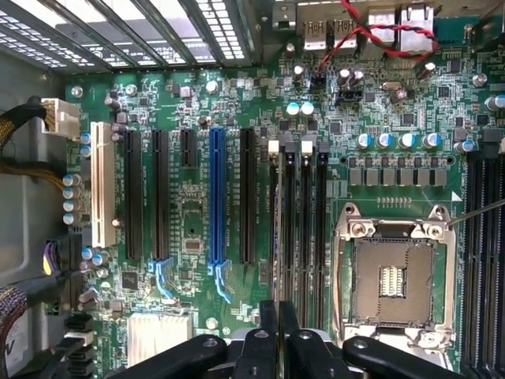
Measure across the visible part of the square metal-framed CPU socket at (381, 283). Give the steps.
Real span ≈ 7.7 cm
Endpoints: (333, 283), (453, 285)
Span in pixels = √((453 - 333)² + (285 - 283)²) = 120 px
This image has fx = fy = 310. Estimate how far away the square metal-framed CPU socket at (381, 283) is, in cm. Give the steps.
Distance from the camera = focal length · real span / span in pixels = 310 · 7.7 / 120 = 19.9 cm
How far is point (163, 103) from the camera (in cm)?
21.9
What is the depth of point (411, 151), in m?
0.200
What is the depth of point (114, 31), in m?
0.165
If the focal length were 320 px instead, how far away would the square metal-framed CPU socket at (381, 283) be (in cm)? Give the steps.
Distance from the camera = focal length · real span / span in pixels = 320 · 7.7 / 120 = 20.5 cm
